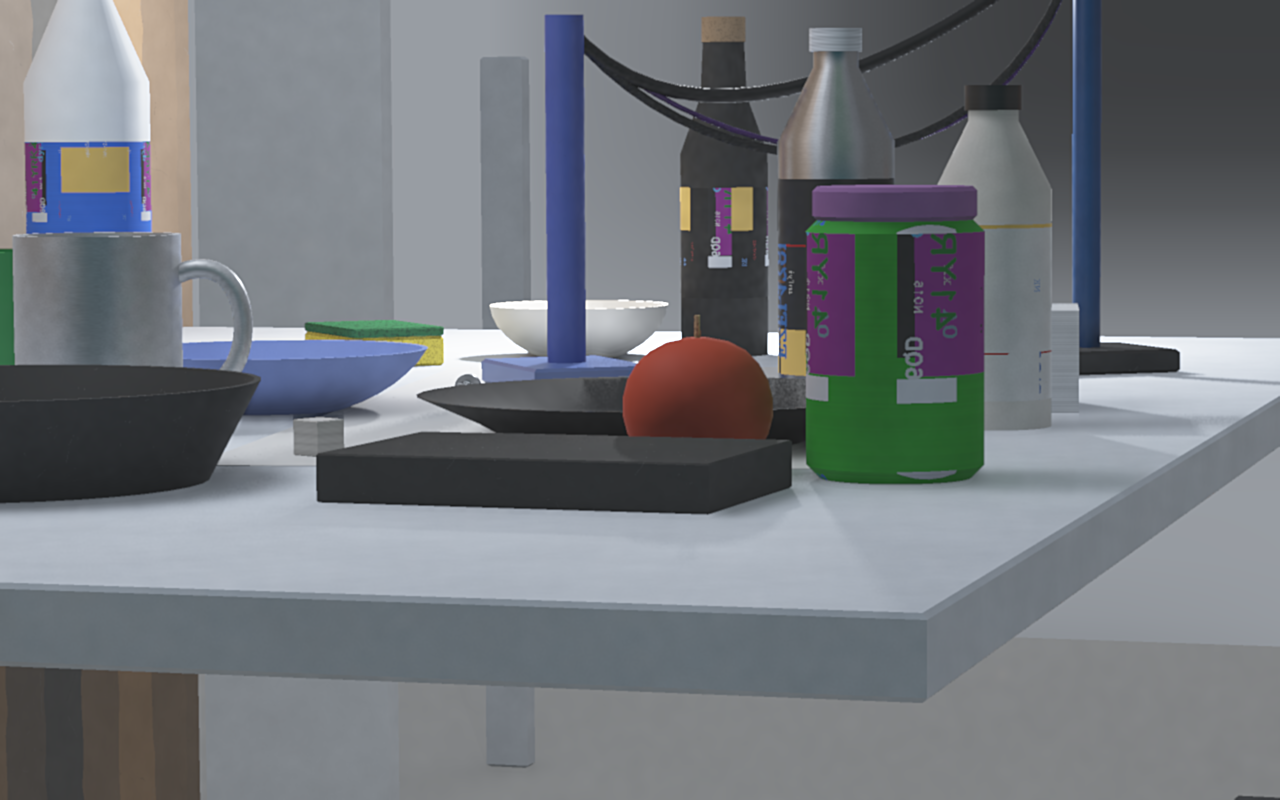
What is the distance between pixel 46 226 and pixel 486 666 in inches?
41.14

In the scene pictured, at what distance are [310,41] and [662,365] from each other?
2928 millimetres

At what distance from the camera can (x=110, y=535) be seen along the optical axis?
1425 mm

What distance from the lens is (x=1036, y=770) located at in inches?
206.52

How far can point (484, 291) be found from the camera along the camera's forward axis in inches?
206.81

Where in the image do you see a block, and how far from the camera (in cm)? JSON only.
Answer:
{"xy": [317, 435], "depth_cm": 174.9}

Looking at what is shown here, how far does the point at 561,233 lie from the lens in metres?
2.189

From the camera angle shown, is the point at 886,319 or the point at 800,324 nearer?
the point at 886,319

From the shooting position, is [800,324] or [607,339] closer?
[800,324]

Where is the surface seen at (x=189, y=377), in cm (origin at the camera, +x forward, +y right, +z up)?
(172.2, -21.3, 1.1)

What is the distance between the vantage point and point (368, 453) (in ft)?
5.048

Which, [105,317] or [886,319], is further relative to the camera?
[105,317]

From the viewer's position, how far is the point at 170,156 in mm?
2866

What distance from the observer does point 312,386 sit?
6.483 ft

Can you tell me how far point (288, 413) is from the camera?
6.577 feet

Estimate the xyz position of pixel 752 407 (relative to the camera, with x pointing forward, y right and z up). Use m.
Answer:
(1.625, 0.050, -0.003)

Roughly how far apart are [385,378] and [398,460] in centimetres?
48.2

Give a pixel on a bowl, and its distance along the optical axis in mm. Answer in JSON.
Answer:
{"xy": [603, 325], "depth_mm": 2442}

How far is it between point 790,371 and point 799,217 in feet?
0.289
